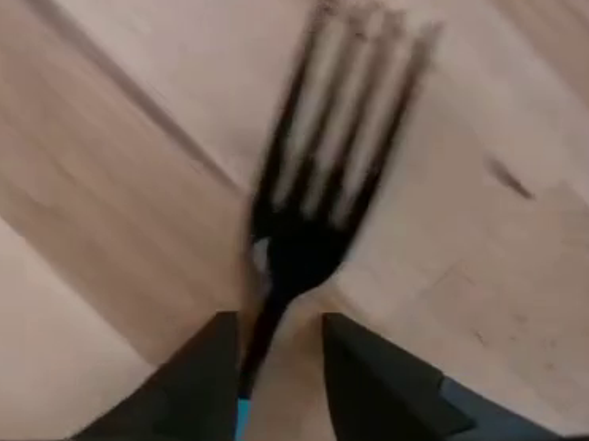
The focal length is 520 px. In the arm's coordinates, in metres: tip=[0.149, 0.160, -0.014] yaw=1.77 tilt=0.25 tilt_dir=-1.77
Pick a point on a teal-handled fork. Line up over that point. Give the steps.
Teal-handled fork: pixel (304, 253)
Where the gripper would land: (288, 329)
Gap right in the picture ≈ 0.003 m
Gap up in the picture ≈ 0.017 m
Picture right, in the arm's axes = (cos(yaw), sin(yaw)) = (cos(1.77), sin(1.77)) = (-0.198, 0.980)
Picture up, in the arm's axes = (-sin(yaw), cos(yaw)) = (-0.980, -0.198)
Move = gap right × picture right + gap up × picture up = 0.003 × (-0.198, 0.980) + 0.017 × (-0.980, -0.198) = (-0.017, 0.000) m
Target = tip + move = (0.149, 0.160) + (-0.017, 0.000) = (0.132, 0.160) m
Distance to move = √((-0.017)² + 0.000²) = 0.017 m
Lined up before moving (within 0.02 m)? 0.017 < 0.02, so yes
